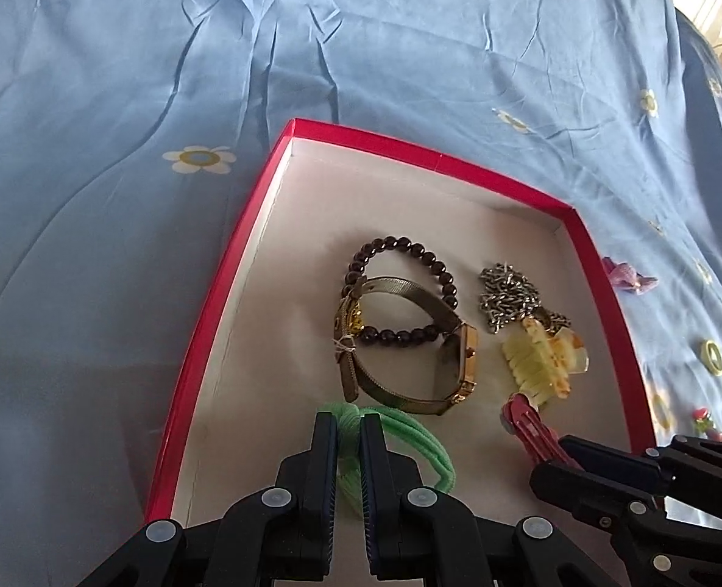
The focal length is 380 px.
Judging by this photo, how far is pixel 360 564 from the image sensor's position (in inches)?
4.07

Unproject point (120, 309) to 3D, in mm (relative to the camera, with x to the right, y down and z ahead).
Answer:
(-95, 5, 127)

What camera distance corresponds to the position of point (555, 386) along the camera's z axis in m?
0.145

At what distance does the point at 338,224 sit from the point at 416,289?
2.32 inches

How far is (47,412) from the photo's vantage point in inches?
3.73

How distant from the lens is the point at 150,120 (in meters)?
0.232

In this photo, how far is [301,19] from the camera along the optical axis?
0.302 meters

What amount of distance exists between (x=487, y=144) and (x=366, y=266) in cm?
18.7

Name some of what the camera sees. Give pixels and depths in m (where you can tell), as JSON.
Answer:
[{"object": "blue flowered bedsheet", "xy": [119, 111], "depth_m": 0.231}, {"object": "green hair tie", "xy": [412, 437]}, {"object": "silver chain", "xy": [509, 294]}, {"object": "gold watch", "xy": [412, 349], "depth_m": 0.163}, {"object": "red box", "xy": [217, 306], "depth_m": 0.128}, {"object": "dark bead bracelet", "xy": [427, 261]}]

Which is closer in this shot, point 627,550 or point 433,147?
point 627,550

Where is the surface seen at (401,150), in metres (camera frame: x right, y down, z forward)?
(0.026, -0.091, 0.228)

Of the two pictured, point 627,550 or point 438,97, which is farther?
point 438,97

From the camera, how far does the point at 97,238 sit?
0.142 m

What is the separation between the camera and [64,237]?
0.447 ft

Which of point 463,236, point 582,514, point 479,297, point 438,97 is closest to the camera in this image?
point 582,514

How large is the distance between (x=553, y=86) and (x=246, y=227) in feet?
1.470

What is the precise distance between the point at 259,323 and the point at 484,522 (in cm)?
11.4

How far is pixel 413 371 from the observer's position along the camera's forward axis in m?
0.157
